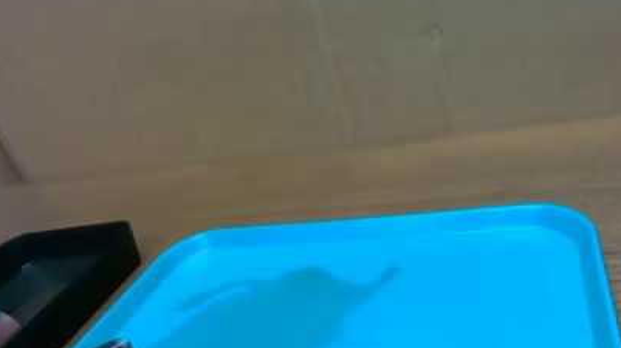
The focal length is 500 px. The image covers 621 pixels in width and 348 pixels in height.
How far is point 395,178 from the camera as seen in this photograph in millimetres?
566

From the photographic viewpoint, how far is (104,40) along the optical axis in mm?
795

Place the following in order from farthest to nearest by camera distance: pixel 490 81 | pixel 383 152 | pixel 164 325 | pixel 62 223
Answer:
pixel 62 223 > pixel 383 152 > pixel 490 81 > pixel 164 325

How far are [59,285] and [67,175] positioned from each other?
1.457 ft

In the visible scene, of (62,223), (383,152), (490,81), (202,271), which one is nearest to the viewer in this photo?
(202,271)

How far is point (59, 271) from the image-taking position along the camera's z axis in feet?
1.994

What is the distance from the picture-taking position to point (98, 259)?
526mm

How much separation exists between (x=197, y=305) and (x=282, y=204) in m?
0.171

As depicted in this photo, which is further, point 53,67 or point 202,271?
point 53,67

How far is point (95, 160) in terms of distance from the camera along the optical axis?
0.923 m

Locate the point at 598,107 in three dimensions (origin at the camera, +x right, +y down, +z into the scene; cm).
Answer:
(33.3, -7.7, 54.3)

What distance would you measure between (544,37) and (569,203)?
0.717ft

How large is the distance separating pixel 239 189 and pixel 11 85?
1.654 ft

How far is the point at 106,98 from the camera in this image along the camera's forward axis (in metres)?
0.847

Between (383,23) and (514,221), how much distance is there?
0.311 meters

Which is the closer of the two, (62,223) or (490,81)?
(490,81)

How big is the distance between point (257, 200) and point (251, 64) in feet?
0.657

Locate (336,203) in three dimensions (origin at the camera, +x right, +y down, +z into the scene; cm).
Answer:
(3.1, 3.3, 55.5)

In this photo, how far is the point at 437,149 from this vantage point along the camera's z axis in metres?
0.601

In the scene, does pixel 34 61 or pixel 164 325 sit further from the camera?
pixel 34 61

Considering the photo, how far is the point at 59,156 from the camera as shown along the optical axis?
3.143ft

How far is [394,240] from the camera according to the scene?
1.477ft

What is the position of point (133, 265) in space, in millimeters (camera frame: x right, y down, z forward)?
(-185, 98, 561)
